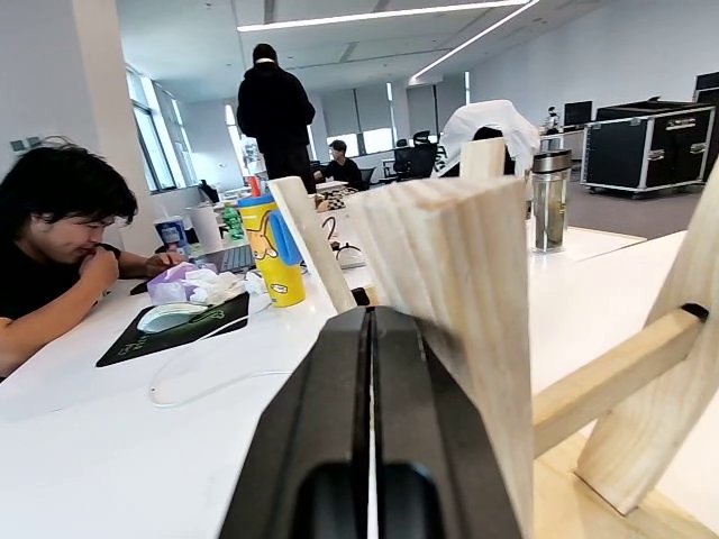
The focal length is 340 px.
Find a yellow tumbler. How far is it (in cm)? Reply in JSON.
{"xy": [275, 252], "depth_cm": 60.5}
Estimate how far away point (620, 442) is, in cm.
19.4
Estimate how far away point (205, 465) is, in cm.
31.8
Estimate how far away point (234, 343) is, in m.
0.544
